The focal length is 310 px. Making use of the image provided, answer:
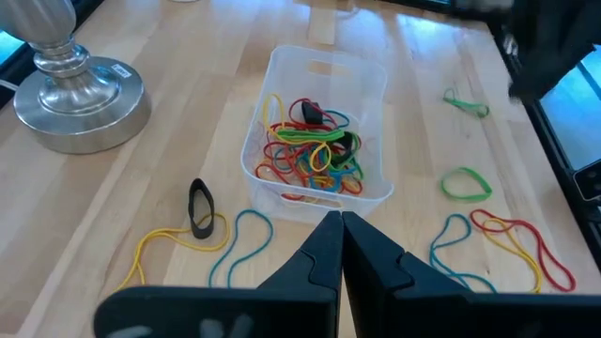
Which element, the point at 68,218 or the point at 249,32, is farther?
the point at 249,32

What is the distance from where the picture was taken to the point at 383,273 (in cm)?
6.3

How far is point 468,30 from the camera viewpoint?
62.9 cm

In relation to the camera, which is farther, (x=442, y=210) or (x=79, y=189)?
(x=442, y=210)

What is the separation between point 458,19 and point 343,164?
531 mm

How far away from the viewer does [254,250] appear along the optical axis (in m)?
0.301

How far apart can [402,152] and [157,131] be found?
312 millimetres

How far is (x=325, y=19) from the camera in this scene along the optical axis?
56.8 centimetres

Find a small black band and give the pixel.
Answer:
(202,205)

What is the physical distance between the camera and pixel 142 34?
0.461m

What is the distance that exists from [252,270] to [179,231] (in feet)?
0.270

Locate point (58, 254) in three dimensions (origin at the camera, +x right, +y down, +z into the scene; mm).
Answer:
(-221, 74, 272)

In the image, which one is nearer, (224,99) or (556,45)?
(556,45)

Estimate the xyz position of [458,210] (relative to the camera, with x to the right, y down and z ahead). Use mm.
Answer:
(188, 46, 365)

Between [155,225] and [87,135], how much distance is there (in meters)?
0.122

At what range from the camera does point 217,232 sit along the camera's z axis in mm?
306

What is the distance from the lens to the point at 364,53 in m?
0.523

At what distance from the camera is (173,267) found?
281mm
